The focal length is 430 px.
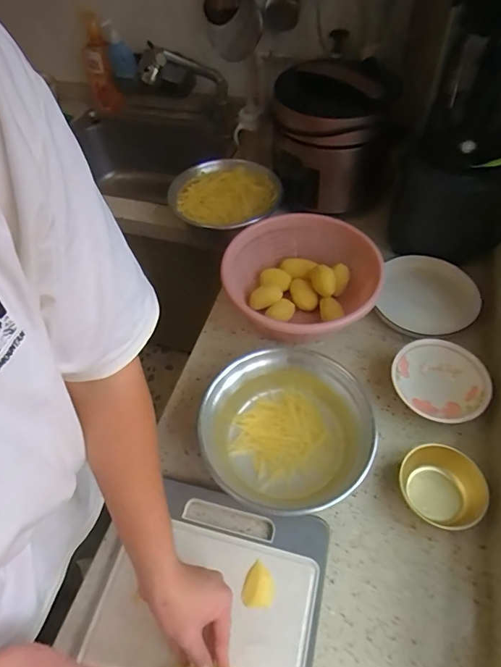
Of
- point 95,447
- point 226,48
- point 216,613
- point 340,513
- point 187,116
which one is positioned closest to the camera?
point 95,447

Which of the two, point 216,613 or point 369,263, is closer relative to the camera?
point 216,613

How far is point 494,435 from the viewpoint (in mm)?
657

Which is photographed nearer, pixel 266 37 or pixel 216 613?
pixel 216 613

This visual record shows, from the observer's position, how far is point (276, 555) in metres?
0.597

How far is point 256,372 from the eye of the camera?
65.8cm

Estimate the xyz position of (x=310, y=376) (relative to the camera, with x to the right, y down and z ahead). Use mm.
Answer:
(98, 71, 715)

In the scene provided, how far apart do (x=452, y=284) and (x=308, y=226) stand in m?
0.304

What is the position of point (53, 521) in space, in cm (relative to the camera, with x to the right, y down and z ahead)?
(-22.7, 21.7, 50.3)

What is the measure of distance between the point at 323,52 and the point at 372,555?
1085 millimetres

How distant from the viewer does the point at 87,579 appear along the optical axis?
0.595 metres

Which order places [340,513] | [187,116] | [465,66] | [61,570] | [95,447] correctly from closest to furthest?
[95,447]
[61,570]
[340,513]
[465,66]
[187,116]

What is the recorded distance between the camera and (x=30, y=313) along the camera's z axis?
0.287 meters

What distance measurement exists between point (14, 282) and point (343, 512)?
1.810 feet

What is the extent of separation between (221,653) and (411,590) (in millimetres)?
256

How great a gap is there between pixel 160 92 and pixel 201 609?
1257 mm

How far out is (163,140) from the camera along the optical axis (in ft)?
4.159

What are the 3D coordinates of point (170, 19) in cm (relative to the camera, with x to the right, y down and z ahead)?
(-20.2, -79.5, 108.0)

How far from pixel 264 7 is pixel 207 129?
0.325 meters

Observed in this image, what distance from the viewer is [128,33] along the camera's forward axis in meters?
1.138

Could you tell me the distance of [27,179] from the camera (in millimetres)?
246

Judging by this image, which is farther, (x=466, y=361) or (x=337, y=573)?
(x=466, y=361)

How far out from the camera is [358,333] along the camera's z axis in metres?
0.825
